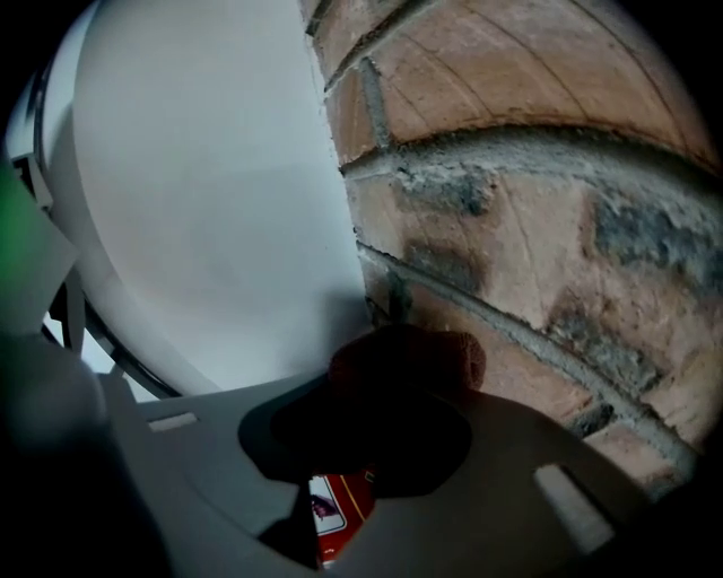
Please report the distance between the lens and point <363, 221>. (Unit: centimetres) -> Estimated at 11.9 cm.
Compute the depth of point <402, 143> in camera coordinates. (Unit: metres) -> Estimated at 0.058 m.
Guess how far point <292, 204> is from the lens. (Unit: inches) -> It's about 4.3 in away.
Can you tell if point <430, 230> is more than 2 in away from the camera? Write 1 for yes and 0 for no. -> 1
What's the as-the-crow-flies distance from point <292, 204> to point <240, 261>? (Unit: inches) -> Around 2.1 in.
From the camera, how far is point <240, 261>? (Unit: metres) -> It's 0.106 m away.
